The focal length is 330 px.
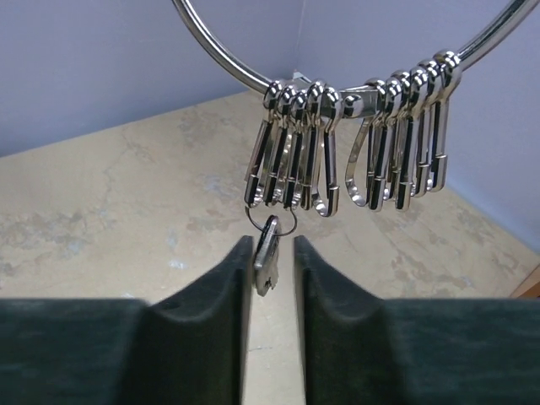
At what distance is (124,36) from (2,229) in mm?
354

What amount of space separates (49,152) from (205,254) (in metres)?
0.33

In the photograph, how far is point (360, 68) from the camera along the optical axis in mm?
679

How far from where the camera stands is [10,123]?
1.728 feet

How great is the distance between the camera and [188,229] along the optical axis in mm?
458

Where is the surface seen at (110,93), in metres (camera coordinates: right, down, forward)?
(-0.299, -0.205, 0.592)

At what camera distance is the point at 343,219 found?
1.645ft

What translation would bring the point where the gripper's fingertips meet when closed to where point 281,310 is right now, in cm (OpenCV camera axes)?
(0.8, 10.8, 24.4)

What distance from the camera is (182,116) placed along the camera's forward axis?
63.6cm

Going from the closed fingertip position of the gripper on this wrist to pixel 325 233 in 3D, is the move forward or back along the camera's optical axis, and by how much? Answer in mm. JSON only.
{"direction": "forward", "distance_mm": 330}

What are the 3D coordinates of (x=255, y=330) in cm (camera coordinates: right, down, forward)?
(-2.3, 14.0, 37.5)

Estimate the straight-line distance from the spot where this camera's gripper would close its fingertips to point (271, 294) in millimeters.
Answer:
272

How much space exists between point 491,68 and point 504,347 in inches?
23.20

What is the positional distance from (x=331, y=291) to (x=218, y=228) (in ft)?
1.29

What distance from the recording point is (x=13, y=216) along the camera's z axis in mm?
443

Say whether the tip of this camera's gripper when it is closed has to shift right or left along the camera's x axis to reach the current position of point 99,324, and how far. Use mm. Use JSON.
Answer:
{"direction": "left", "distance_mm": 16}

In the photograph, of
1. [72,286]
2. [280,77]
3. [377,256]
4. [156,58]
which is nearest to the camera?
[72,286]

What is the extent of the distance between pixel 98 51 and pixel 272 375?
1.821ft

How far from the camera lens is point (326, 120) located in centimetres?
11.6

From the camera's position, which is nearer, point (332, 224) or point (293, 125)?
point (293, 125)

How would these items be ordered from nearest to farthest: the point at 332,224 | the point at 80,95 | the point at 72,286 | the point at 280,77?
the point at 72,286 < the point at 332,224 < the point at 80,95 < the point at 280,77

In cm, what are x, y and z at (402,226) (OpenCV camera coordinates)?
(19.3, 3.0, 50.4)

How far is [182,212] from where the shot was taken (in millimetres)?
479

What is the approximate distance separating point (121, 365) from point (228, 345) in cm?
5.1

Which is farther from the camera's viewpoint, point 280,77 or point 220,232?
point 280,77

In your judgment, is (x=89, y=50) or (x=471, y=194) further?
(x=471, y=194)

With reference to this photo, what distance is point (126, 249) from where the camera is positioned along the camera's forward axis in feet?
1.41
